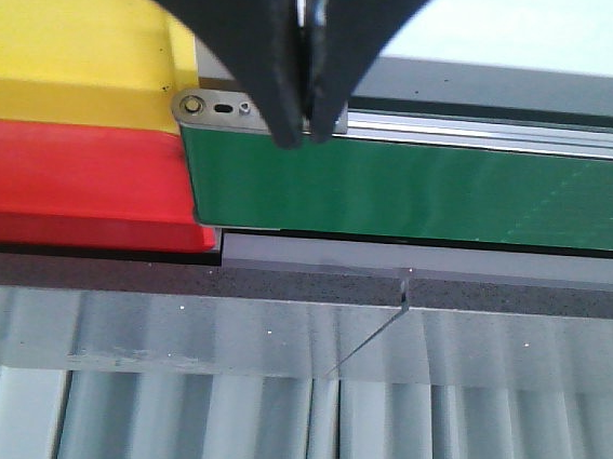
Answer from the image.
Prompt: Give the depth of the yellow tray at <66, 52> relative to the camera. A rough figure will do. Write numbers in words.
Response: fifteen inches

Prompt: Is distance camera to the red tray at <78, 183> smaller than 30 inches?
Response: yep

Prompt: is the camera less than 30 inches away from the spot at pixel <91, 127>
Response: yep

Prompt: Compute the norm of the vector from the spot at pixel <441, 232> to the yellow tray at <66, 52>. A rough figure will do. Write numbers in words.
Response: thirteen inches

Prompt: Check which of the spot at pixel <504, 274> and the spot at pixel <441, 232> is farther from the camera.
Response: the spot at pixel <504, 274>

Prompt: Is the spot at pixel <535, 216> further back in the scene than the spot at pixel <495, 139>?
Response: yep

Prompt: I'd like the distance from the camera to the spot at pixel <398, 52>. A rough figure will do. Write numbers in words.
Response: fifteen inches

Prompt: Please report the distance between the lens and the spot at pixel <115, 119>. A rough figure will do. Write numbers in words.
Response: sixteen inches

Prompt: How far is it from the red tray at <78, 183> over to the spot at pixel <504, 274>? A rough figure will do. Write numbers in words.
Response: twenty inches

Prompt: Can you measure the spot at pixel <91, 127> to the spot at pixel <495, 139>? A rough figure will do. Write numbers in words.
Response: twelve inches

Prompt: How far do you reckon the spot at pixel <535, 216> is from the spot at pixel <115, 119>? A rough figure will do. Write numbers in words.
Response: fourteen inches

